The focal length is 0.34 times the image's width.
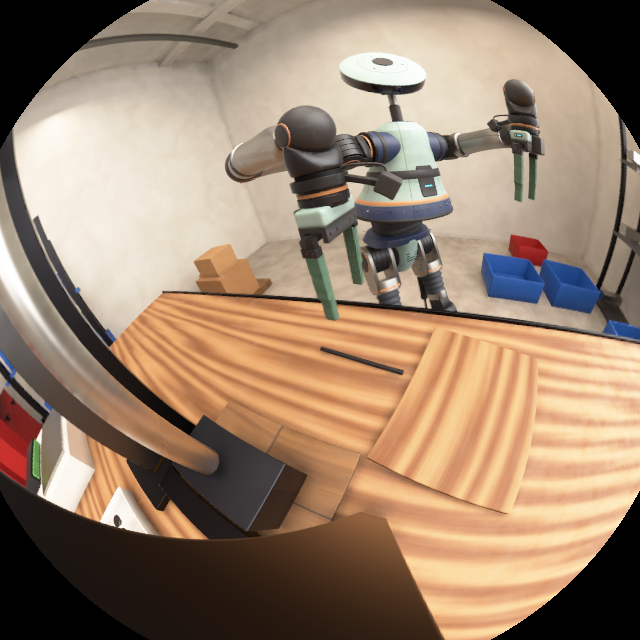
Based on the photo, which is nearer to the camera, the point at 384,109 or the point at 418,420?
the point at 418,420

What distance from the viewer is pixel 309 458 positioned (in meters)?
0.286

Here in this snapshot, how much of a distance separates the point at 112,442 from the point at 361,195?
938 mm

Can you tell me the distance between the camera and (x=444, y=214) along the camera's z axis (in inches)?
22.97

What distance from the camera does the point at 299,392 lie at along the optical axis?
40.1 cm

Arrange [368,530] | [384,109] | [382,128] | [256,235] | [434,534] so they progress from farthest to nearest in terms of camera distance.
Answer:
[256,235] > [384,109] > [382,128] > [434,534] > [368,530]

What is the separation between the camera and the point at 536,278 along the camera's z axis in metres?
1.267

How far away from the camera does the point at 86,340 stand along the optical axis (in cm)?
14.7

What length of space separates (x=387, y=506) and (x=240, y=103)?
170.32 inches

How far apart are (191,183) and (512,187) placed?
4.291 meters

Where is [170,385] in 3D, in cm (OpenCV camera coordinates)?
(-41.6, 18.2, 49.1)

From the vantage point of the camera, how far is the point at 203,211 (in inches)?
103.42

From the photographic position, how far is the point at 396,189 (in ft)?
0.598

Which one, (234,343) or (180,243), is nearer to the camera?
(234,343)

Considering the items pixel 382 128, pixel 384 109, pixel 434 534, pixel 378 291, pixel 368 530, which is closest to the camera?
pixel 368 530

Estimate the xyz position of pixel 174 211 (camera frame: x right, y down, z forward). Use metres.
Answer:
(-1.945, -1.451, 2.218)

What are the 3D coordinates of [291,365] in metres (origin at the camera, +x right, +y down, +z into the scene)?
(-0.061, 0.097, 0.457)

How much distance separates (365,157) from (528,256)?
8.370ft

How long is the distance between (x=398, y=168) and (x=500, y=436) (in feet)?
2.296

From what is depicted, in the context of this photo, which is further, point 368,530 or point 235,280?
point 235,280

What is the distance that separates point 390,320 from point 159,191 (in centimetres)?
313.3

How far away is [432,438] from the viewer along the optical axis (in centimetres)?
26.3

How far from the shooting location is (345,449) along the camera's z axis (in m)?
0.286
